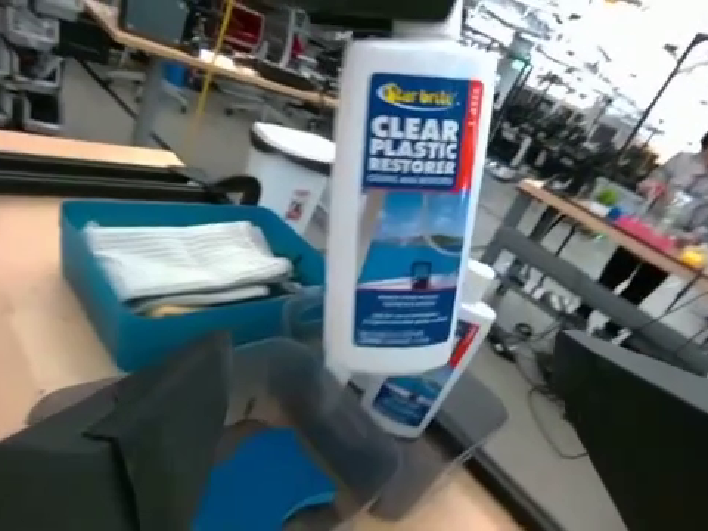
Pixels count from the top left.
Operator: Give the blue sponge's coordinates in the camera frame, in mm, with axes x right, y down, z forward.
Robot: -61, 151, 337
